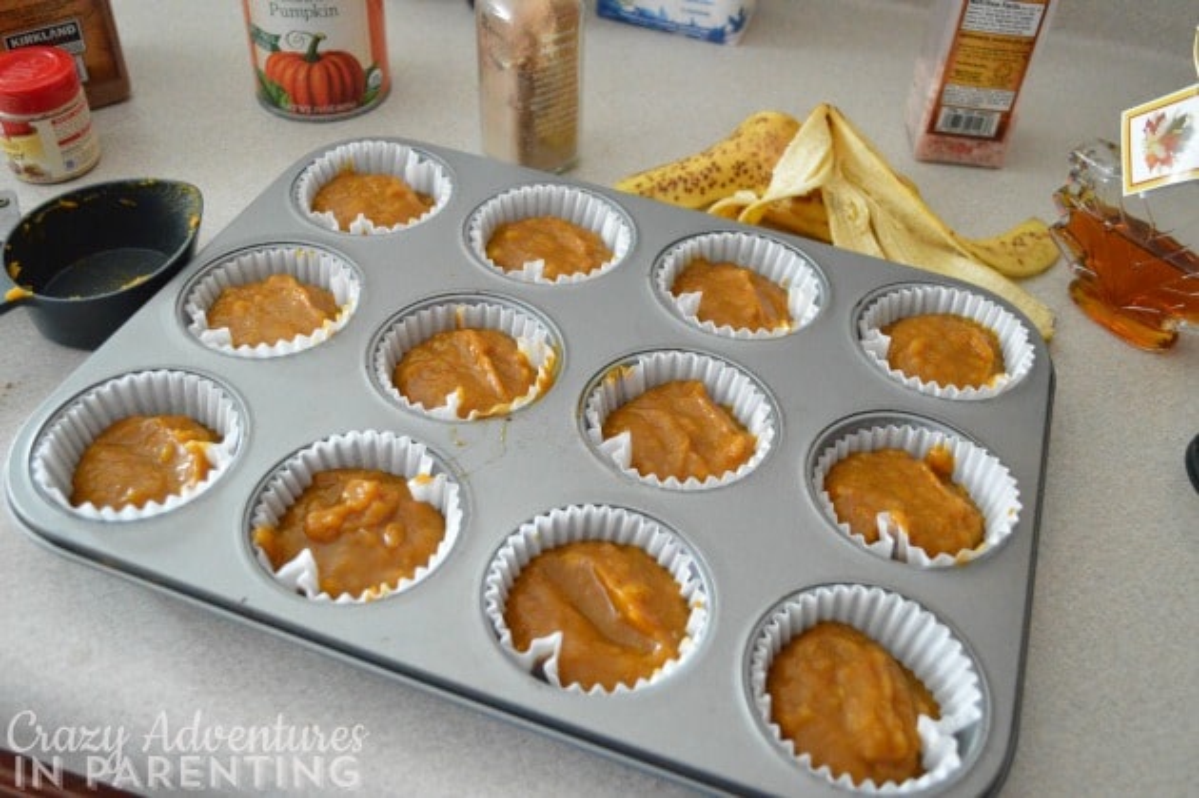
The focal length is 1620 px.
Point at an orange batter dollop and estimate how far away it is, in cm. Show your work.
Location: (356, 530)
Edge pixels: (254, 532), (444, 530)
Span in the image = √((444 - 254)² + (532 - 530)²) = 190 px
Actual span ≈ 6.0 cm
Distance = focal length · actual span / span in the image = 1620 · 6.0 / 190 = 51.2 cm
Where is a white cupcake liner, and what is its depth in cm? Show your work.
Location: (592, 530)
Edge pixels: (484, 581), (705, 583)
Span in the image = √((705 - 484)² + (583 - 581)²) = 221 px
Actual span ≈ 6.9 cm
Distance = focal length · actual span / span in the image = 1620 · 6.9 / 221 = 50.6 cm
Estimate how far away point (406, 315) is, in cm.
57.4
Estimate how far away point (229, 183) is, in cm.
67.7
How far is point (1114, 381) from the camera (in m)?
0.61
